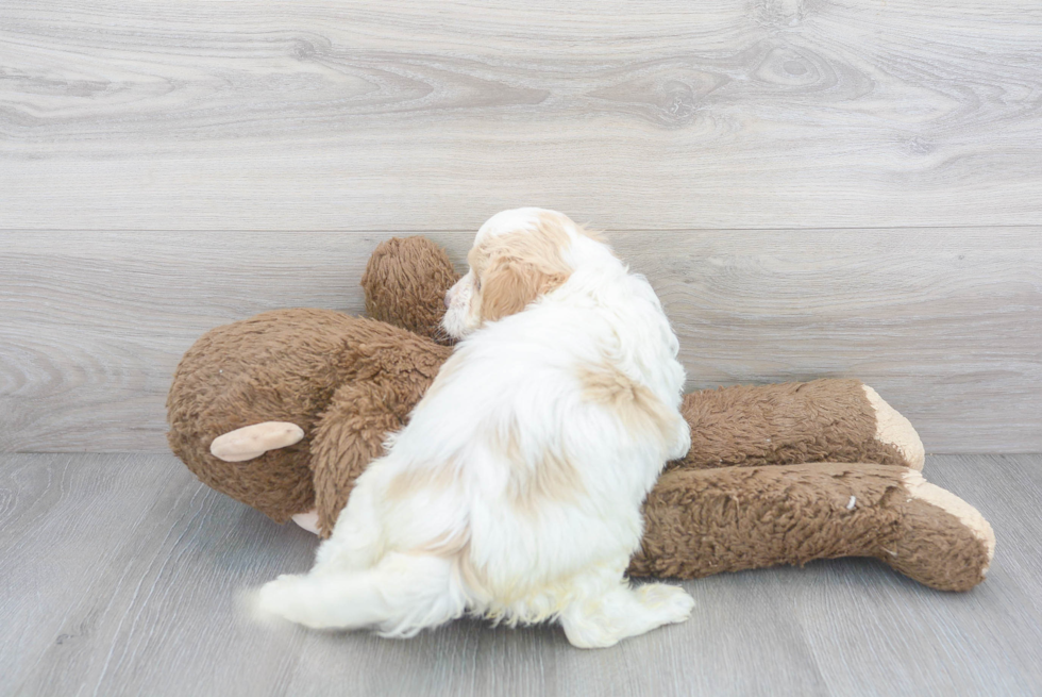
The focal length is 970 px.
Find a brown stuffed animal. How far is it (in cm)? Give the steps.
Pixel: (696, 512)
Opposite edges: (180, 371), (990, 531)
Apparent size = √((990 - 180)² + (531 - 371)²) = 826 px
True size ≈ 57.0 cm
Depth = focal length · true size / apparent size = 970 · 57.0 / 826 = 66.9 cm
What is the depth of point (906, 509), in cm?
65.8
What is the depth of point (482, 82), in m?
0.73
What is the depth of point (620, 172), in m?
0.74
